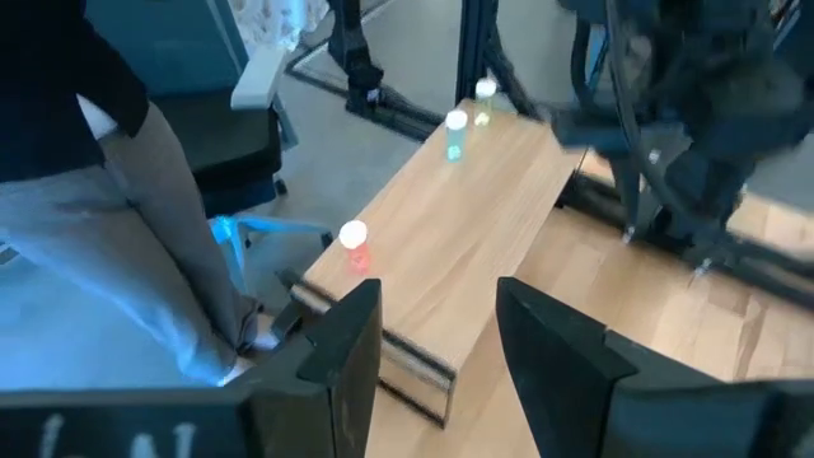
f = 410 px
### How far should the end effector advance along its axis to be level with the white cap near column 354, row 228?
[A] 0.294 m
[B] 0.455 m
A

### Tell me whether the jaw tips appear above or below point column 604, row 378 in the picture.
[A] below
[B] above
B

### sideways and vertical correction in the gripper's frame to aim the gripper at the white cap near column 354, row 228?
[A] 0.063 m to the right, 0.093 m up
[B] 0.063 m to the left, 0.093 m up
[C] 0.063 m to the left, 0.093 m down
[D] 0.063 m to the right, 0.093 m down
C

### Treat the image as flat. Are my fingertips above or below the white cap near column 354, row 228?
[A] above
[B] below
B

